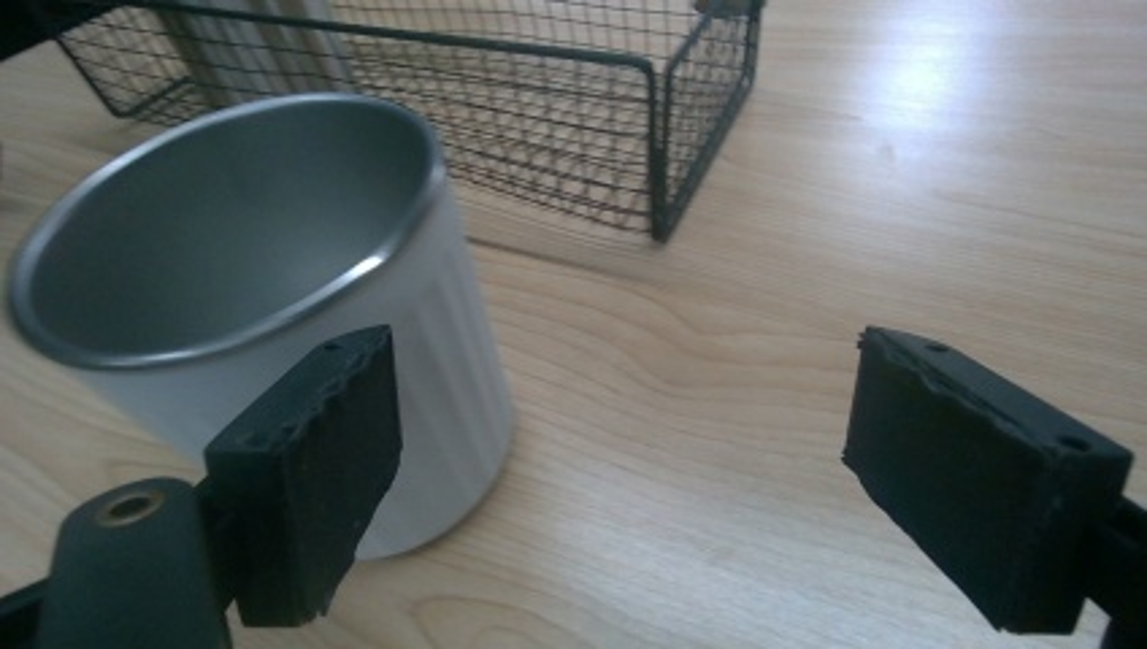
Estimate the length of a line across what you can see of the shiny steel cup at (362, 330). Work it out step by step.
Real size ≈ 12.0 cm
Opposite edges: (123, 157), (509, 436)
Size in the image = √((509 − 123)² + (436 − 157)²) = 476 px
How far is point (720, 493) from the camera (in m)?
0.17
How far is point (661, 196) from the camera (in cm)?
22.8
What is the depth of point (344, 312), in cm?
10.0
